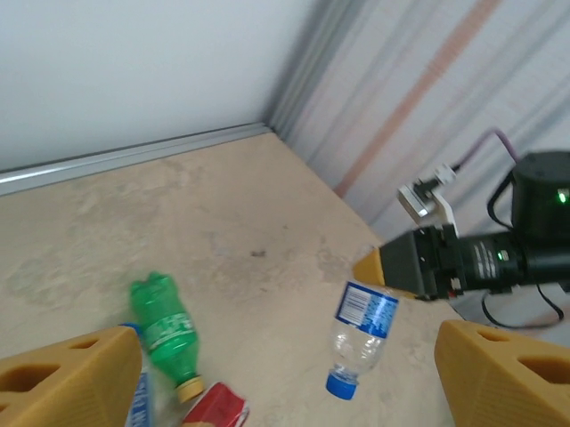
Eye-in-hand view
> Going sideways from the left border of the picture to the dimpled green bottle at <166, 325>, would the path cross the blue-labelled bottle at <367, 307>'s horizontal position?
no
> Which of the two gets the larger horizontal pixel coordinate, the blue-labelled bottle at <367, 307> or the dimpled green bottle at <166, 325>?
the blue-labelled bottle
